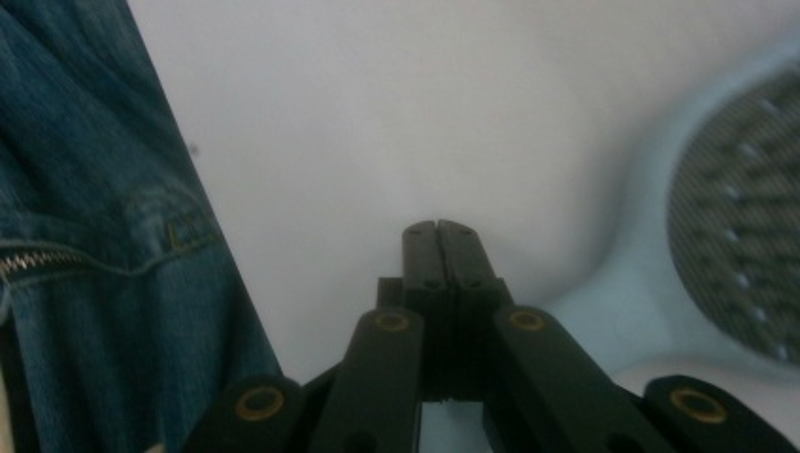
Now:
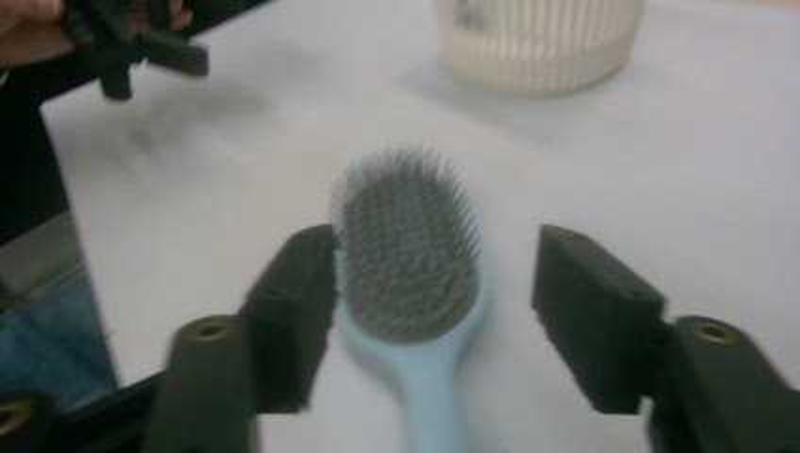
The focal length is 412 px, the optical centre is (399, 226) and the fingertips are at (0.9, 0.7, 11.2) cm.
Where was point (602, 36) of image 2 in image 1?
out of view
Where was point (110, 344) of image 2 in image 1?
[200, 177]
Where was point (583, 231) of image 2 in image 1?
out of view
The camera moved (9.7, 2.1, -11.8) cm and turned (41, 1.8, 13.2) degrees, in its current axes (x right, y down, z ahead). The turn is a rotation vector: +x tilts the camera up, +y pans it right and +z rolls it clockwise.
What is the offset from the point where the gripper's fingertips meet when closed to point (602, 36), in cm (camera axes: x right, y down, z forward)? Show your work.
Same point in image 1: out of view, so can't triangulate
Depth ≈ 26.1 cm
Right of the camera ≈ 13.0 cm
Down from the camera ≈ -12.1 cm
From the fingertips = (right, down, depth) - fingertips = (13.0, -12.1, 26.1) - (0.9, 0.7, 11.2) = (12.1, -12.8, 14.9) cm
Between the fingers? no
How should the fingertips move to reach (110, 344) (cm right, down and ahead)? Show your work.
Same point in image 1: (200, 177)
Lens distortion: small
With the camera's turn undone = (200, 177) rotated by (-41, -1.8, -13.2) degrees = (163, 576)
Disparity in y = 576 - 344 = 232 px
Pixels from centre = 576 - 226 = 350 px
Depth = (focal length · move down - pixels from centre · move ahead) / disparity = (412 · 2.1 - 350 · (-11.8)) / 232 = (865.2 - (-4130)) / 232 = 4995.2 / 232 = 21.5 cm
Right of the camera ≈ -15.2 cm
Down from the camera ≈ 6.3 cm
From the fingertips = (right, down, depth) - fingertips = (-15.2, 6.3, 21.5) - (0.9, 0.7, 11.2) = (-16.1, 5.6, 10.3) cm
Between the fingers? no
